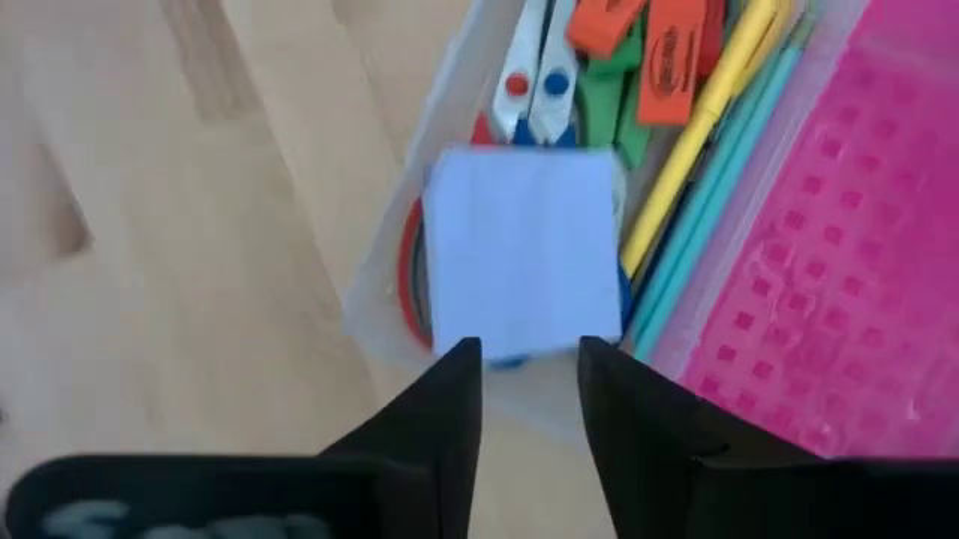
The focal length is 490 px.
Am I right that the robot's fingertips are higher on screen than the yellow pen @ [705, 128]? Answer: no
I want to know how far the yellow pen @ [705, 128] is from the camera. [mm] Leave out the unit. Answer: 197
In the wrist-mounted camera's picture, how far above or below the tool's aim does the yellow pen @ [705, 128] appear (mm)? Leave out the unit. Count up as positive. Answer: 41
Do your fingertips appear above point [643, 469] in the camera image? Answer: yes
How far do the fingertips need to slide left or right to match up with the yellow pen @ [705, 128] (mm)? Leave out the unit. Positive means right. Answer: 80
